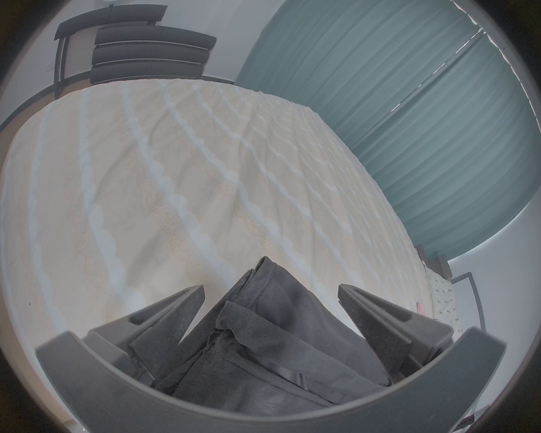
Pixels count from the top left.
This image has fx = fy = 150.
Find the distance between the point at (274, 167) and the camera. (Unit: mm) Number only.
256
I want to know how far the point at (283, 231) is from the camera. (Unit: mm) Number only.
188
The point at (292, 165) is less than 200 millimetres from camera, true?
no
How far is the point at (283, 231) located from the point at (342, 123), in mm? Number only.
1466
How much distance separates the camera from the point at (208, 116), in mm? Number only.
239
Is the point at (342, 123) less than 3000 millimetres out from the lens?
yes
